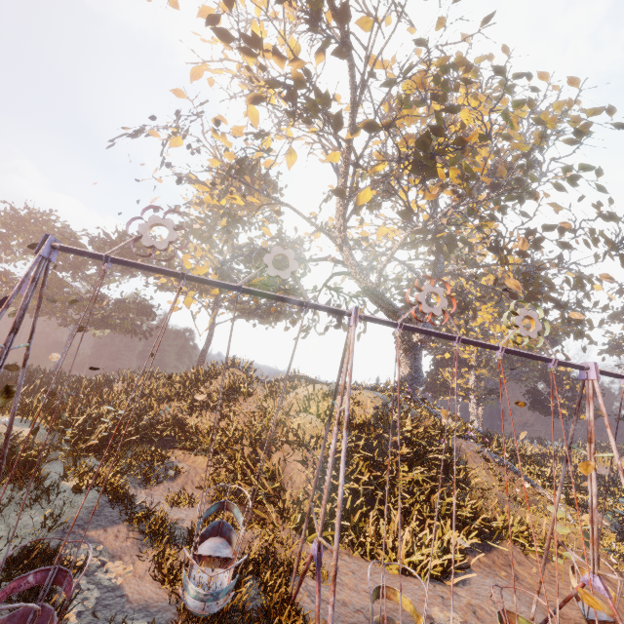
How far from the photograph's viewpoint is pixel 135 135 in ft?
43.4

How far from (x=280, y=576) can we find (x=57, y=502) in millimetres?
6314

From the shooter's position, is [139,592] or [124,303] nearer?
[139,592]

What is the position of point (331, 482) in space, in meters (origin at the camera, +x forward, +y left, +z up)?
(11.30, -0.72, -6.16)

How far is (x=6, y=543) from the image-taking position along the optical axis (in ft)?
21.3

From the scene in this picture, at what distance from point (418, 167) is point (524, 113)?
5.60 meters

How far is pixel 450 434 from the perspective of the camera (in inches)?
653

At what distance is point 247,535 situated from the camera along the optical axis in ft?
29.5

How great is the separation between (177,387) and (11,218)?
41997 mm

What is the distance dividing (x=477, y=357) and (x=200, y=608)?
49282mm

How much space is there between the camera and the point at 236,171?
14.8 m

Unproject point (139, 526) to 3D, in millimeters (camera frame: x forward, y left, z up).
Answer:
(8219, 4533, -5663)

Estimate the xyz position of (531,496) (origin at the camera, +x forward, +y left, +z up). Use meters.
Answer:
(13.50, -9.51, -7.99)

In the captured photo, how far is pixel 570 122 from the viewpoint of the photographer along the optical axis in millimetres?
13805

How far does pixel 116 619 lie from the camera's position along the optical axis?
567 cm

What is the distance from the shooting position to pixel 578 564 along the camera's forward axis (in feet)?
35.4

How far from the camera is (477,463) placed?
1447 cm

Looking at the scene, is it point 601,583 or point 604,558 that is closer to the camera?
point 601,583

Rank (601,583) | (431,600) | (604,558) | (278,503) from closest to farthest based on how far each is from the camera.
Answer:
1. (601,583)
2. (431,600)
3. (278,503)
4. (604,558)

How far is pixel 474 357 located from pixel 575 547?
125 feet

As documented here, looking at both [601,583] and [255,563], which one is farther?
[255,563]

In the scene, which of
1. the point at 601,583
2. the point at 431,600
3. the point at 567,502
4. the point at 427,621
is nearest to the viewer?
the point at 601,583

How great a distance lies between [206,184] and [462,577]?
42.9 metres
